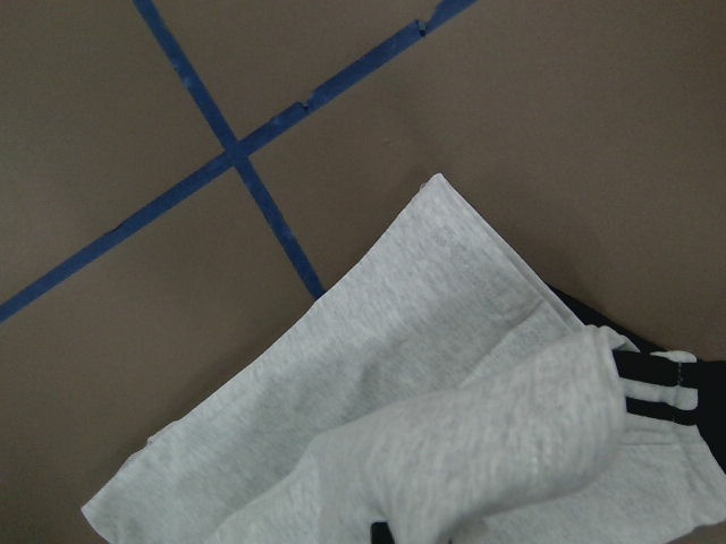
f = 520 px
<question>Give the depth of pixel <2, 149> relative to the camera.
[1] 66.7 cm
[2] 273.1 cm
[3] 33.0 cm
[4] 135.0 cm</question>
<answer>3</answer>
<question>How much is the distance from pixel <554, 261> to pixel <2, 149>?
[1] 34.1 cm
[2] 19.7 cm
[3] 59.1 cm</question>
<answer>1</answer>
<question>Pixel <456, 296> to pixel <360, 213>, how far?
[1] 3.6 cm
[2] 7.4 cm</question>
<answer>2</answer>
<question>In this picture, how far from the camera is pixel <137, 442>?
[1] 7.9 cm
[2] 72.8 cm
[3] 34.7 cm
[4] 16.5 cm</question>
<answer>3</answer>
